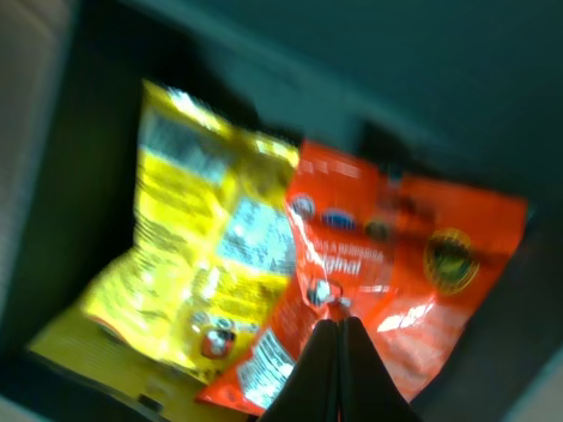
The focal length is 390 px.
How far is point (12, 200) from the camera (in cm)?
23.6
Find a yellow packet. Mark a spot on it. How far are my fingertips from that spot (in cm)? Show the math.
Where the fingertips would meet: pixel (332, 347), depth: about 9.5 cm
Yellow packet: pixel (183, 296), depth: about 18.5 cm
Ahead = object depth - fingertip depth = 18.5 - 9.5 = 9.0 cm
Right of the fingertips: about -7.1 cm
Down from the fingertips: about 0.9 cm
Total distance = sqrt(ahead^2 + right^2 + down^2) = sqrt(9.0^2 + (-7.1)^2 + 0.9^2) = 11.5 cm
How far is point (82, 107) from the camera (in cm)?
15.0
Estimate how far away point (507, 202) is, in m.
0.186
